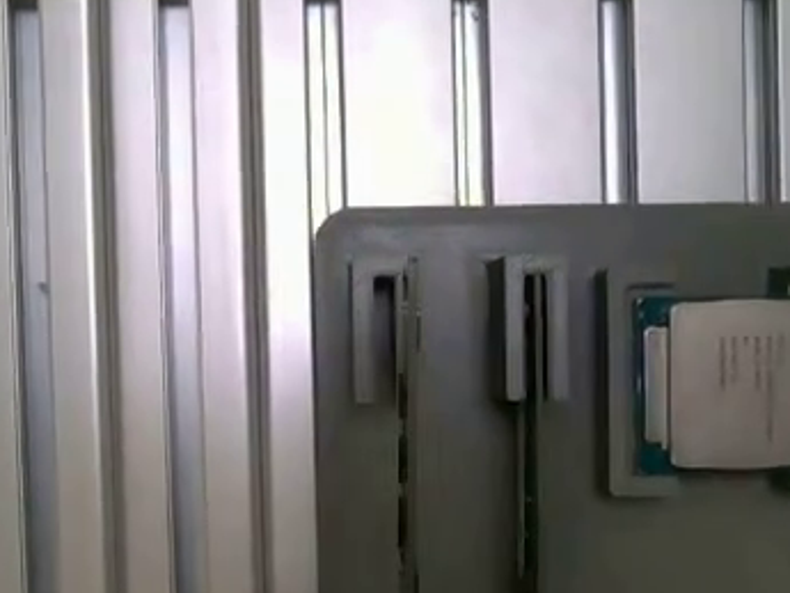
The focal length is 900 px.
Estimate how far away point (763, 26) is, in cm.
24.8
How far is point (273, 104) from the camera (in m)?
0.241
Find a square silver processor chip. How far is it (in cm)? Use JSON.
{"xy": [743, 353], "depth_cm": 22.4}
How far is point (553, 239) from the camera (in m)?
0.237
